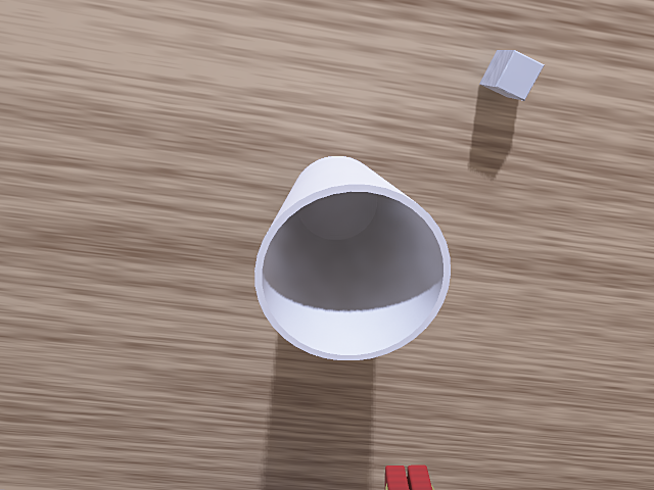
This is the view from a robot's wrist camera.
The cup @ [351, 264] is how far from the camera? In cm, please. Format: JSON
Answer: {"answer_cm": 28.0}
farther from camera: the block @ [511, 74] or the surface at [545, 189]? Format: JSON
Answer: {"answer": "surface at [545, 189]"}
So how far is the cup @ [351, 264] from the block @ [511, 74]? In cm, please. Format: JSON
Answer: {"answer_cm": 13.8}
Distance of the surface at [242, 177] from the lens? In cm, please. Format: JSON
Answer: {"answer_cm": 29.4}
